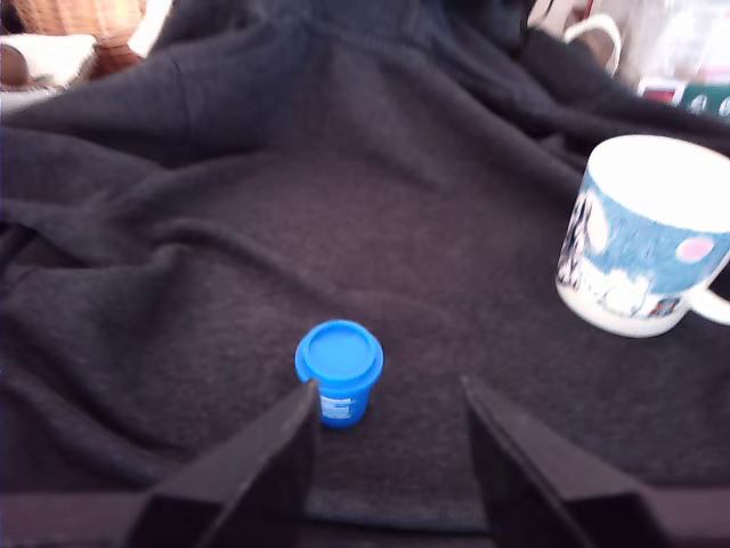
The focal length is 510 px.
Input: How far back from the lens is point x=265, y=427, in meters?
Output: 0.103 meters
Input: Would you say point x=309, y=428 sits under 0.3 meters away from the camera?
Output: yes
